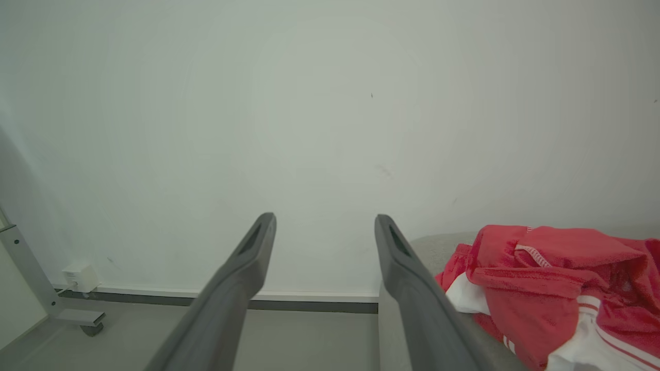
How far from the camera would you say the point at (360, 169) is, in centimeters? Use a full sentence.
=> Relative to the camera, the point at (360, 169) sits at a depth of 58.2 cm.
